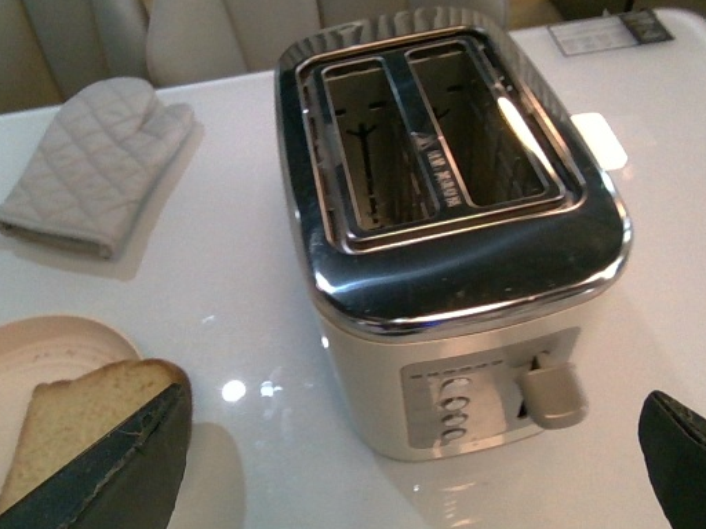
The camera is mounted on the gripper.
I'm trying to figure out if the bread located at x=72, y=412 or the toaster is closer to the camera. Which? Format: JSON
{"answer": "toaster"}
Determine the physical width of the toaster. I need it in mm. Format: JSON
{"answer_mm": 149}
Can u tell how long the toaster is
I need it in mm. Format: JSON
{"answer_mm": 292}
